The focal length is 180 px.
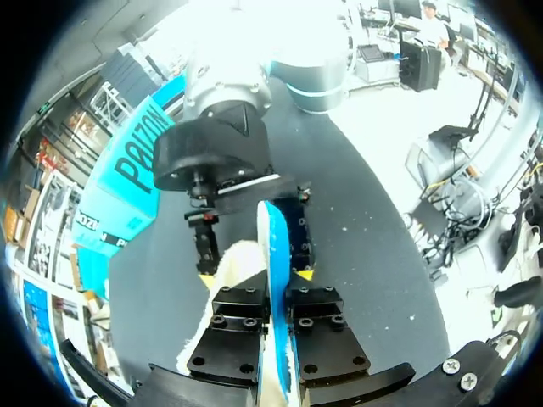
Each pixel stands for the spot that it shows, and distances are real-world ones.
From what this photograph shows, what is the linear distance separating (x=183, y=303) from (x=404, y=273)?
28.0 centimetres

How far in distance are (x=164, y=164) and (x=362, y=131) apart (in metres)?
1.358

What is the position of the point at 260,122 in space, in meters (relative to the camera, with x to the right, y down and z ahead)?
(-0.014, -0.079, 0.150)

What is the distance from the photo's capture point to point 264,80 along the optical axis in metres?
0.144

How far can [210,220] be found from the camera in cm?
18.3

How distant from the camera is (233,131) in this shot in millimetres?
107

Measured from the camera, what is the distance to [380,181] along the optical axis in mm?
192

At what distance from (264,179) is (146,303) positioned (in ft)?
1.012

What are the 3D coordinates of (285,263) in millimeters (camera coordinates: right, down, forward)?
(5, 32, 102)

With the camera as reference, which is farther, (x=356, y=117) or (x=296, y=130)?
(x=356, y=117)

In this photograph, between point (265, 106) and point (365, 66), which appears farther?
point (365, 66)

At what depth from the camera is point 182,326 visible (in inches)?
7.52

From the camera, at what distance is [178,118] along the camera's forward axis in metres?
0.498

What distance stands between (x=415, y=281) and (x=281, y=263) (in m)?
0.151

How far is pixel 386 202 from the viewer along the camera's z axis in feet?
0.588

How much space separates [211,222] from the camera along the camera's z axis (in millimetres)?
185

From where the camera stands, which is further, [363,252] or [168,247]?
[168,247]

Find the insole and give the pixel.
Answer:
(273,236)
